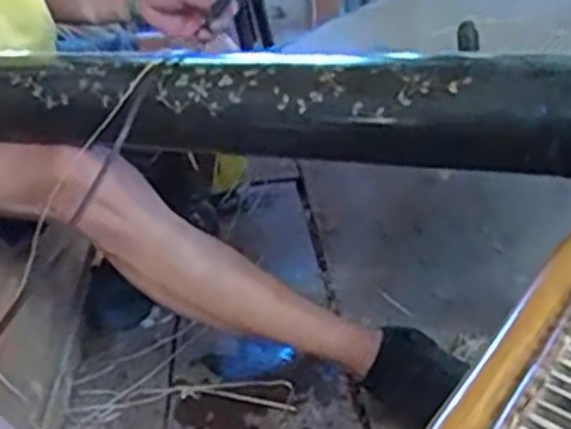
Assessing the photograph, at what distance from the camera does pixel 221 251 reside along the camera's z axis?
97.4cm

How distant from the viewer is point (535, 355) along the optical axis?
468 mm

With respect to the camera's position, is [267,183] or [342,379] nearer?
[342,379]

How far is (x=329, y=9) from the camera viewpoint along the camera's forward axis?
283.4 centimetres

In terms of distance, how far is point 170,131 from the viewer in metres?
0.828

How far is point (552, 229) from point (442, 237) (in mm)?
219

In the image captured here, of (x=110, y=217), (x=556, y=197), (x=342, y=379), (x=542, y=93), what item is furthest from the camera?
(x=556, y=197)

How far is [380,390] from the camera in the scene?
97.2cm

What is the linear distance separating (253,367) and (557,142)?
71.6cm

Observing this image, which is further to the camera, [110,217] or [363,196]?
[363,196]

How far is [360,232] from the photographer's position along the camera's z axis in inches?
67.37

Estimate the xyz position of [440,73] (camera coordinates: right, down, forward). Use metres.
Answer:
(0.131, -0.118, 0.683)

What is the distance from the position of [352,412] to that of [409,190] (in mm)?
804

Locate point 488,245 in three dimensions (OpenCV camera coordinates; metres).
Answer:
(0.397, 0.060, 1.572)

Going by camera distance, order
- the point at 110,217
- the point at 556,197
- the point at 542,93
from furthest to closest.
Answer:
the point at 556,197 > the point at 110,217 > the point at 542,93

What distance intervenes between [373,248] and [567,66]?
3.378ft

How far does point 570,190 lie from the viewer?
1527mm

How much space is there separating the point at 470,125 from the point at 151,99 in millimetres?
330

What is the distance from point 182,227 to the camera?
968 mm

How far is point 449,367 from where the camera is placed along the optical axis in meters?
0.983

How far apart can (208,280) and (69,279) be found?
492mm

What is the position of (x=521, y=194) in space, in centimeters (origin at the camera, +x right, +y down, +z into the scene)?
(47.4, -4.0, 162.0)

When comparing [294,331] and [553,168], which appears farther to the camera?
[294,331]
